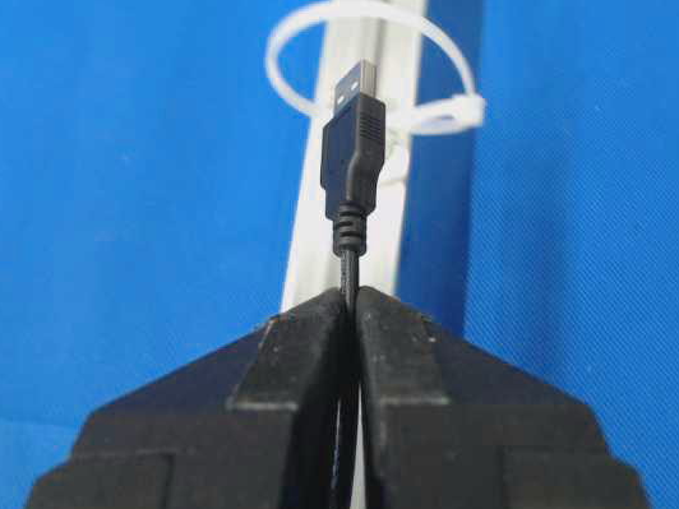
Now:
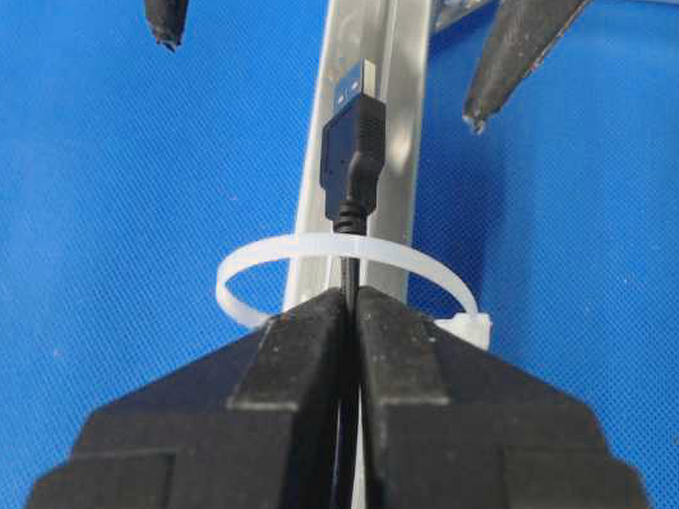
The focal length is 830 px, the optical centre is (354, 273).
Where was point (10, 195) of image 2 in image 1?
[82, 40]
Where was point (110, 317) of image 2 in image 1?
[168, 132]
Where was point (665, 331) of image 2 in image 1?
[629, 146]
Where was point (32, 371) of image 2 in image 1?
[106, 172]
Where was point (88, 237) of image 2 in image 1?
[148, 72]
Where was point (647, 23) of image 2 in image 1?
out of view
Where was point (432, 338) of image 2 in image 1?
on the gripper
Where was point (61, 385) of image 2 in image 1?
[130, 182]
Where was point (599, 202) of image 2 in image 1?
[575, 48]
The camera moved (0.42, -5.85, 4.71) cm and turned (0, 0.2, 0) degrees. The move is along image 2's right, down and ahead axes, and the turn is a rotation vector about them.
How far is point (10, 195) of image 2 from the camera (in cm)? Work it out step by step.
Match in image 1: (82, 40)
Lens distortion: small
Corrected for the turn = (82, 40) rotated by (0, -0.2, 0) degrees = (79, 40)
Parallax in y = 40 - 195 = -155 px
Pixels from centre = 40 - 273 = -233 px
Depth = (focal length * move down - pixels from centre * move ahead) / parallax = (830 * (-5.85) - (-233) * 4.71) / (-155) = (-4855.5 - (-1097.43)) / (-155) = -3758.07 / (-155) = 24.2 cm
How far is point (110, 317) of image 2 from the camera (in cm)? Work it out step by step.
Match in image 1: (168, 132)
Lens distortion: small
Corrected for the turn = (168, 132) rotated by (0, -0.2, 0) degrees = (165, 132)
Parallax in y = 132 - 317 = -185 px
Pixels from centre = 132 - 273 = -141 px
Depth = (focal length * move down - pixels from centre * move ahead) / parallax = (830 * (-5.85) - (-141) * 4.71) / (-185) = (-4855.5 - (-664.11)) / (-185) = -4191.39 / (-185) = 22.7 cm
